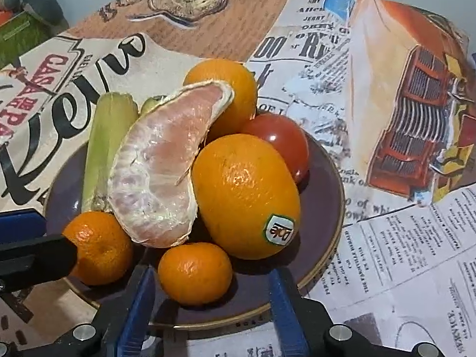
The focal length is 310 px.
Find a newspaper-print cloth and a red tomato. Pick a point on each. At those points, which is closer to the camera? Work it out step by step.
Newspaper-print cloth: pixel (465, 249), depth ≈ 14.4 cm
Red tomato: pixel (283, 140), depth ≈ 17.5 cm
Comparison: 14.4 < 17.5
Answer: newspaper-print cloth
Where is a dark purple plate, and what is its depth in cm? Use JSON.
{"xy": [322, 190], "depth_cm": 18.4}
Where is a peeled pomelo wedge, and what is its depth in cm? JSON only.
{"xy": [160, 170], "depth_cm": 14.5}
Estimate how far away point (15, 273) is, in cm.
9.0
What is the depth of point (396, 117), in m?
0.229
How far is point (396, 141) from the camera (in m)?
0.214
